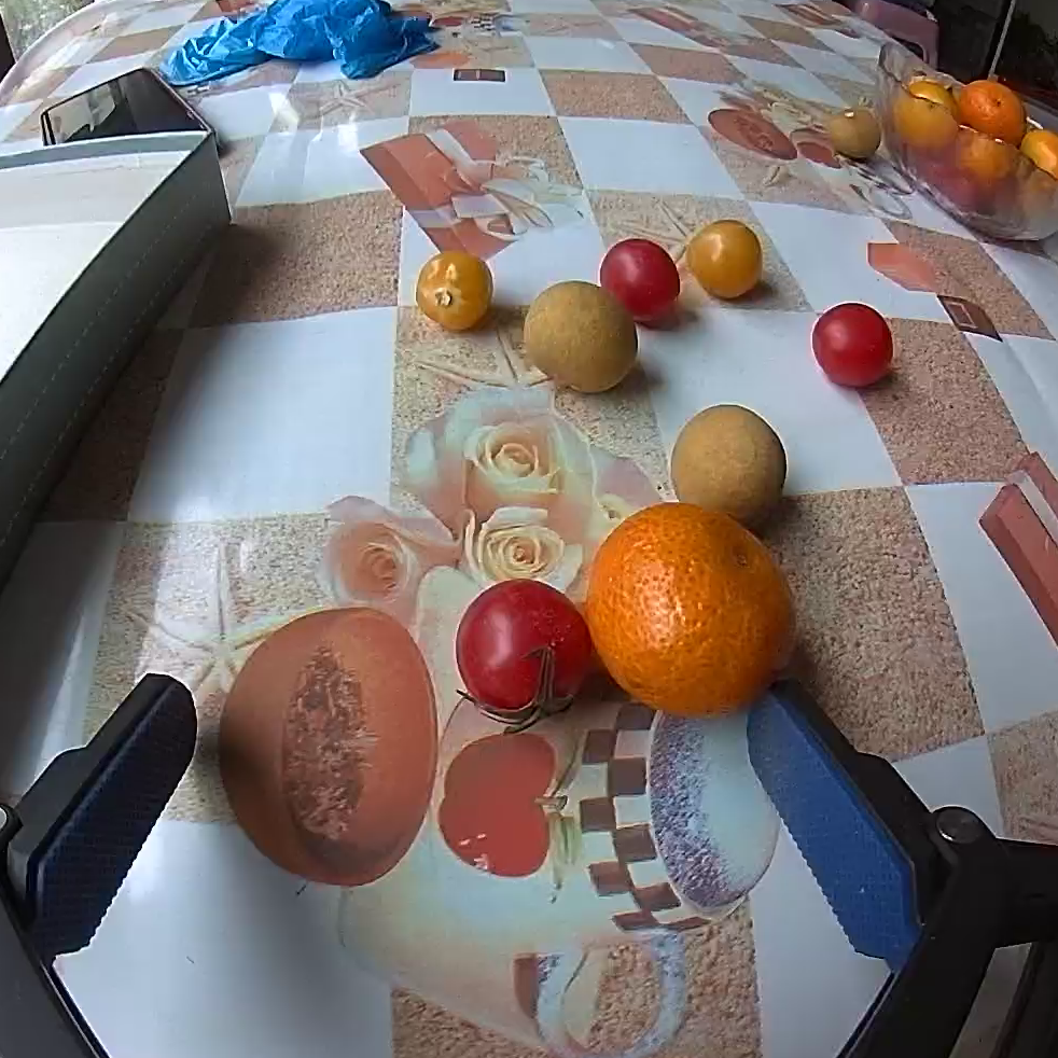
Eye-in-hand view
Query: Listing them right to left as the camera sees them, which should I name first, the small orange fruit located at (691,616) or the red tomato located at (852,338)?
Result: The red tomato
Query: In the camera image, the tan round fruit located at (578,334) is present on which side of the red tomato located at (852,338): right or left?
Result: Left
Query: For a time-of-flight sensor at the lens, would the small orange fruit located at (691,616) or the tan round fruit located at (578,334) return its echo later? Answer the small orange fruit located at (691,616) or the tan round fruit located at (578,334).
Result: The tan round fruit
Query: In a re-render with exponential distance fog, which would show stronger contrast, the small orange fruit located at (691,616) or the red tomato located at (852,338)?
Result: The small orange fruit
